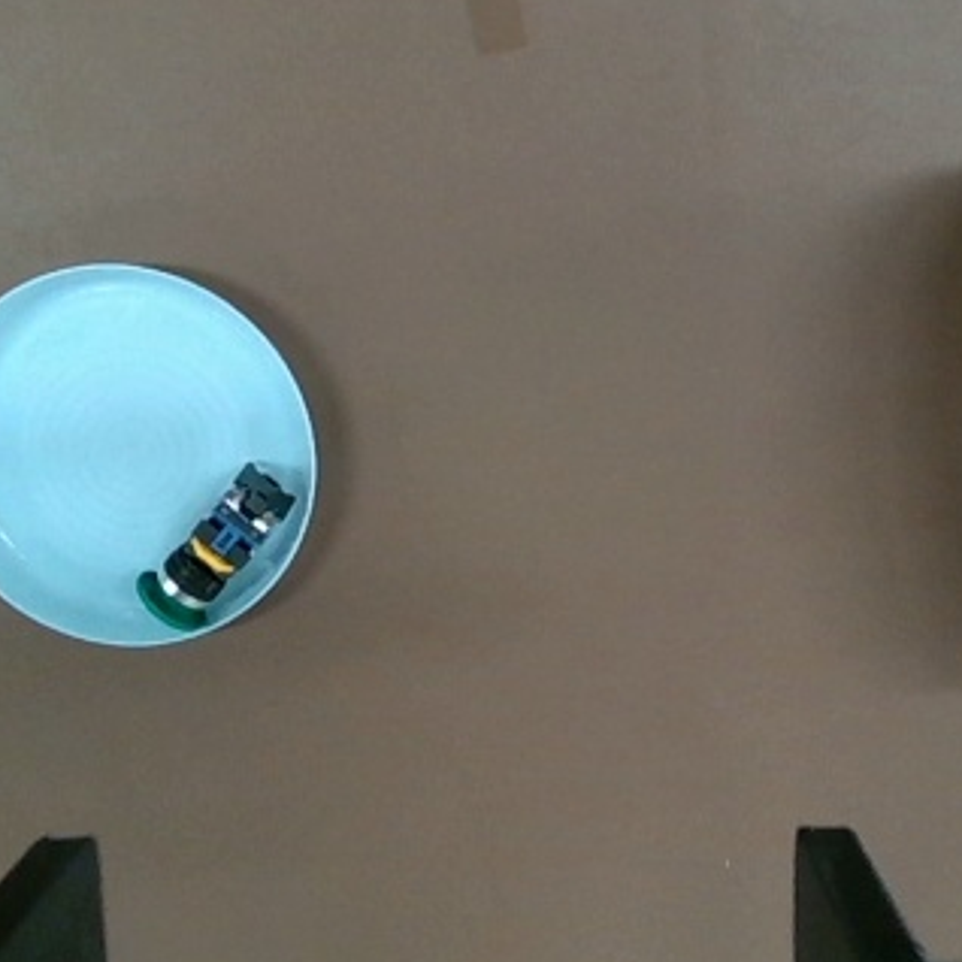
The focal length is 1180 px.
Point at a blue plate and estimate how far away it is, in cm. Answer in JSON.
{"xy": [107, 397], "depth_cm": 56.6}
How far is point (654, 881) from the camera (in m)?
0.605
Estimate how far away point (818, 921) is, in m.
0.134
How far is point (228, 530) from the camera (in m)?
0.539
